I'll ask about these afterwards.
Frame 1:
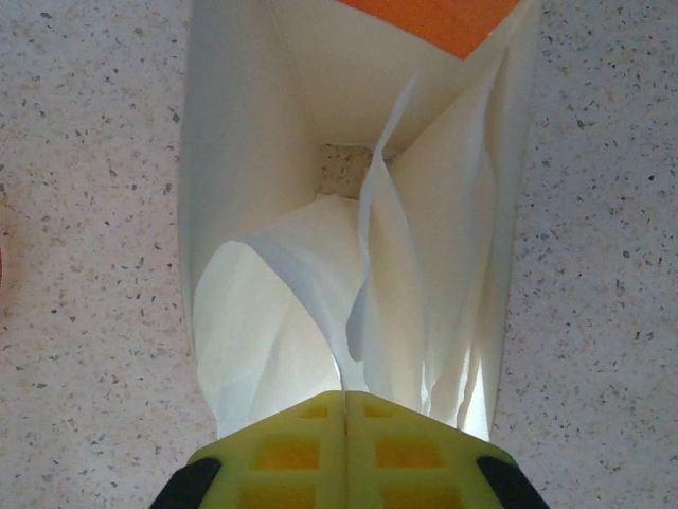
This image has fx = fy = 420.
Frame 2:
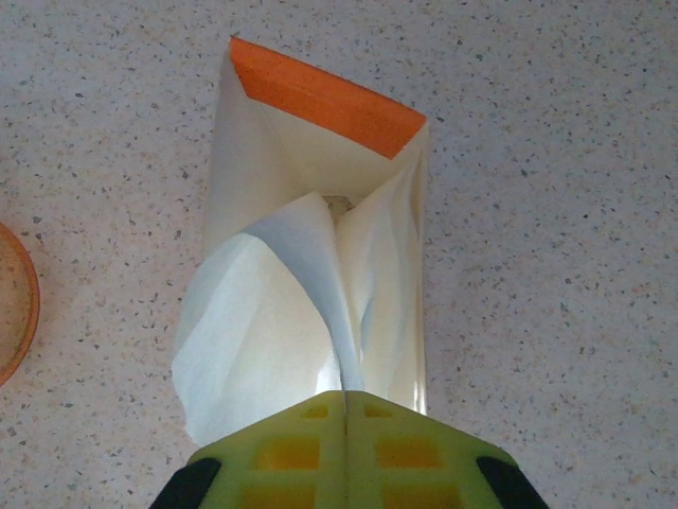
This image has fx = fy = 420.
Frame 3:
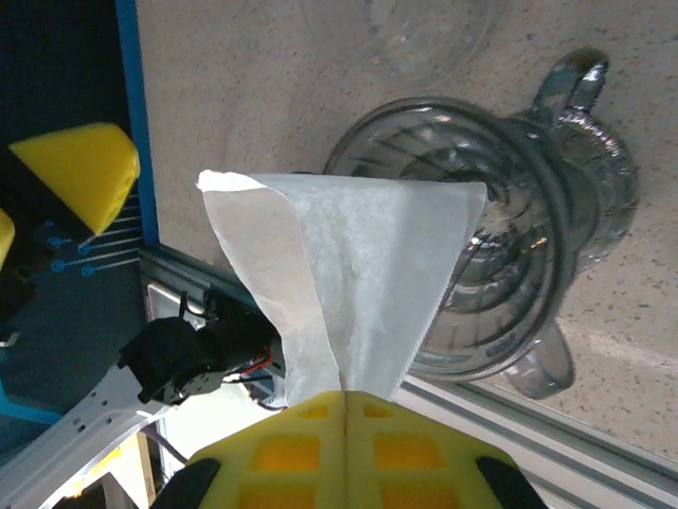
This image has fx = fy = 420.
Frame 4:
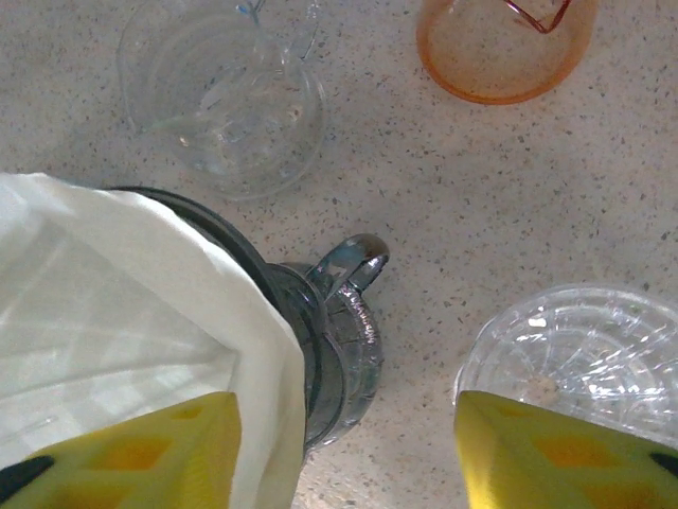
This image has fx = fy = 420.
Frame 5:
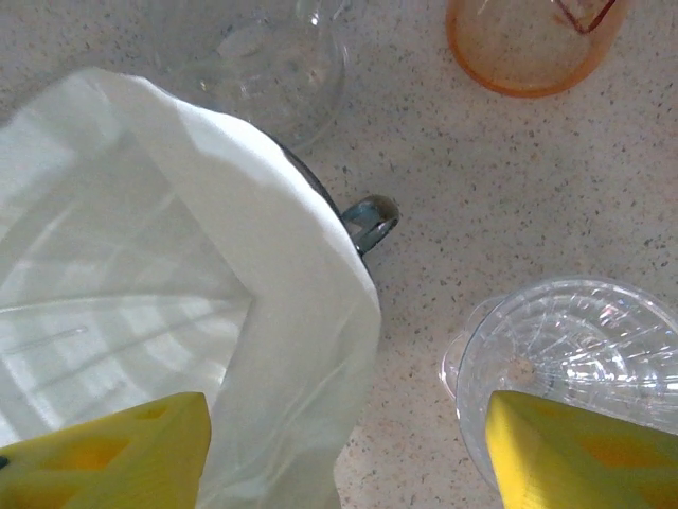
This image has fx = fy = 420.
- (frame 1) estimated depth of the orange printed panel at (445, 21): 6.3 centimetres
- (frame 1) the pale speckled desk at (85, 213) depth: 18.0 centimetres
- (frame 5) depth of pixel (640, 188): 25.9 centimetres
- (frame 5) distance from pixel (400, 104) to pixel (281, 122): 8.2 centimetres
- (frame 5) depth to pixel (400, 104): 27.8 centimetres
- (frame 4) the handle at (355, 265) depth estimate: 18.5 centimetres
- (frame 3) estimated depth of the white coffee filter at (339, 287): 12.0 centimetres
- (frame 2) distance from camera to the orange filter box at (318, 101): 9.9 centimetres
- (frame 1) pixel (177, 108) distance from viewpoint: 18.4 centimetres
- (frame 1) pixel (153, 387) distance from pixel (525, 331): 17.1 centimetres
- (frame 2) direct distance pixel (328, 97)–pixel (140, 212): 15.9 centimetres
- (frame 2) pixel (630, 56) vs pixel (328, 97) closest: pixel (328, 97)
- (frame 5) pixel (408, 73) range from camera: 28.1 centimetres
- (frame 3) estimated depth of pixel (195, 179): 55.2 centimetres
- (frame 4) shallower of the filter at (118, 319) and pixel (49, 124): the filter at (118, 319)
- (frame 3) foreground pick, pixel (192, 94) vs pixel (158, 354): pixel (158, 354)
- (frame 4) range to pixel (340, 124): 28.3 centimetres
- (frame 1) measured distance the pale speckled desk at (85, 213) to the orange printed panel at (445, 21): 17.4 centimetres
